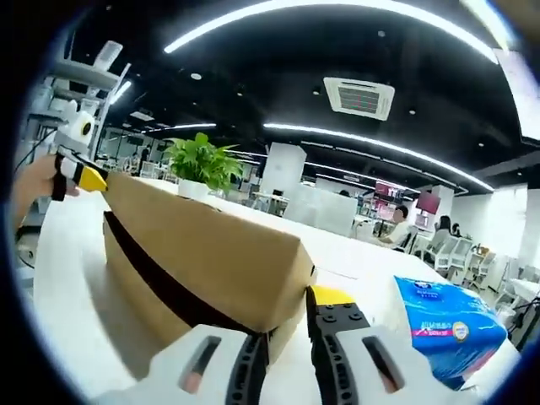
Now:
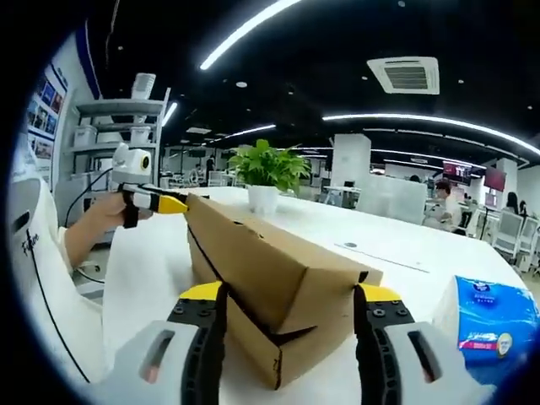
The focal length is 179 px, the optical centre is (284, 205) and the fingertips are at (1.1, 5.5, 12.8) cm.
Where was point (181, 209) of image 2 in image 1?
[100, 187]
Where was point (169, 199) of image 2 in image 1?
[91, 172]
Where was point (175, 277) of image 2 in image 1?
[88, 277]
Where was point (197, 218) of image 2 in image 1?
[124, 198]
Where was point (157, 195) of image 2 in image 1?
[82, 165]
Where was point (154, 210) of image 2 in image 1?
[76, 183]
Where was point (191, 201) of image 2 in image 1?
[115, 177]
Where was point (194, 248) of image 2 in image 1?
[110, 241]
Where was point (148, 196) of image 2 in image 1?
[74, 164]
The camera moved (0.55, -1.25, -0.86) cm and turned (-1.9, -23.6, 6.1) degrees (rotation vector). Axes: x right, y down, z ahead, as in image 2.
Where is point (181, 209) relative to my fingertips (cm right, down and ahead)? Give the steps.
In image 1: (100, 187)
Lens distortion: too large to triangulate
Depth by eye ≈ 23.2 cm
Right of the camera ≈ -15.2 cm
Down from the camera ≈ 0.6 cm
Offset = (right, down, depth) − fingertips = (-15.2, 0.6, 23.2) − (1.1, 5.5, 12.8) = (-16.3, -4.9, 10.4) cm
Would closing now pinch that exact spot? no
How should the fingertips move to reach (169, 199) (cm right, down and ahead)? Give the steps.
In image 1: (91, 172)
Lens distortion: too large to triangulate
Depth by eye ≈ 22.4 cm
Right of the camera ≈ -17.1 cm
Down from the camera ≈ -0.9 cm
Offset = (right, down, depth) − fingertips = (-17.1, -0.9, 22.4) − (1.1, 5.5, 12.8) = (-18.2, -6.4, 9.6) cm
Would closing now pinch that exact spot? no
